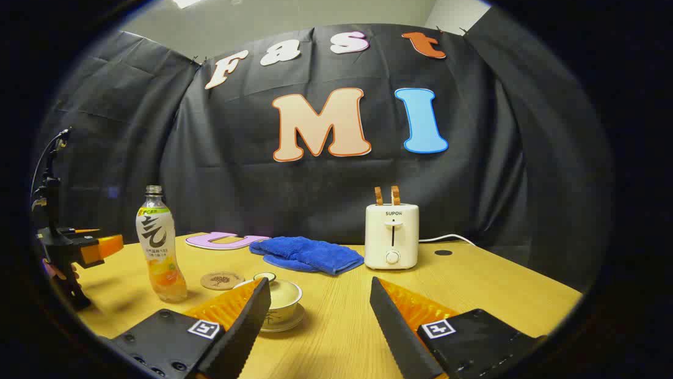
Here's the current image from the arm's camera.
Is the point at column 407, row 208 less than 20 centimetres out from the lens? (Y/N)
N
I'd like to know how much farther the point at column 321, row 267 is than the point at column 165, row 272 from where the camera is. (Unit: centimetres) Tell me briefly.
Roughly 24.8 centimetres.
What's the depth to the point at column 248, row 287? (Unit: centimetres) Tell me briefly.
The camera is 11.6 centimetres from the point at column 248, row 287.
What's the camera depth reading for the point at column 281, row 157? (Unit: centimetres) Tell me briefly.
77.6 centimetres from the camera.
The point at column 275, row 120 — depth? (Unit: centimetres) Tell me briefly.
About 78.0 centimetres from the camera.
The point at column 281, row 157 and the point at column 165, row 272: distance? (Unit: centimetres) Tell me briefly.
The distance is about 65.7 centimetres.
